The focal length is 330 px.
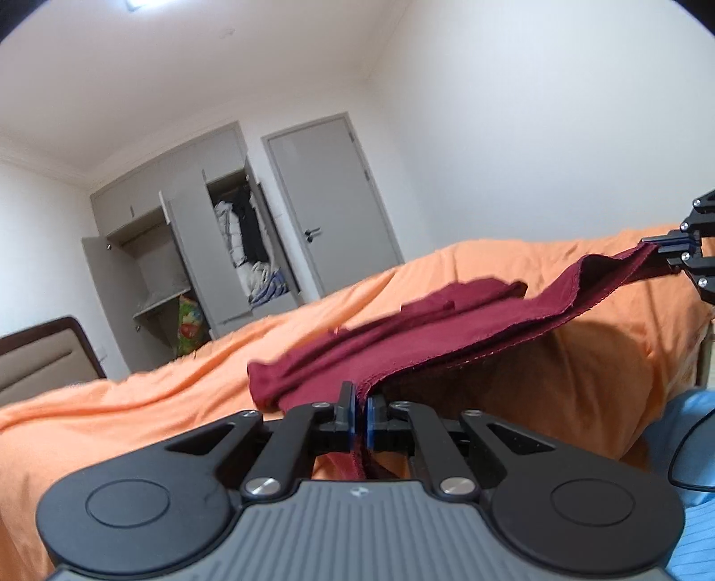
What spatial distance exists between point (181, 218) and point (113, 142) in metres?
1.09

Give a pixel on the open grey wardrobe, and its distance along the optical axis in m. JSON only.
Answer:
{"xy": [201, 258], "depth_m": 2.828}

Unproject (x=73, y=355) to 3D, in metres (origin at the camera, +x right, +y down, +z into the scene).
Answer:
(-1.837, 0.308, 1.546)

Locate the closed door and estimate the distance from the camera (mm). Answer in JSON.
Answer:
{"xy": [335, 206], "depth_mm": 3055}

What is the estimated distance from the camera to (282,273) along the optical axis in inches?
119.68

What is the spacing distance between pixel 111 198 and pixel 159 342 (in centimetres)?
161.7

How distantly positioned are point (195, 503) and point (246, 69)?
3127 millimetres

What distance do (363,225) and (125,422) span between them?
9.455ft

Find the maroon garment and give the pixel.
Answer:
(416, 330)

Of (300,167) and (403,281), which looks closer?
(403,281)

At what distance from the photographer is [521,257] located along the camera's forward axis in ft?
2.24

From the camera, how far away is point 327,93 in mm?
2833

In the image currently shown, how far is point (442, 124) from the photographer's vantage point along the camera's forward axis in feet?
7.28

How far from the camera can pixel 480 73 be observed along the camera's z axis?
1580 mm

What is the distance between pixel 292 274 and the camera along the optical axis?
9.678ft

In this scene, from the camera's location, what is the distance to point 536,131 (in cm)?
146.9

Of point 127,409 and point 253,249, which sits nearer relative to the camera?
point 127,409

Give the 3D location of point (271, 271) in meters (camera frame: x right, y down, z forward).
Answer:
(-0.814, -0.340, 3.028)

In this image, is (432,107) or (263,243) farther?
(263,243)

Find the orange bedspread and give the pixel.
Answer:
[134,401]

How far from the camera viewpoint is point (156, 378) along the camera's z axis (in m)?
0.79
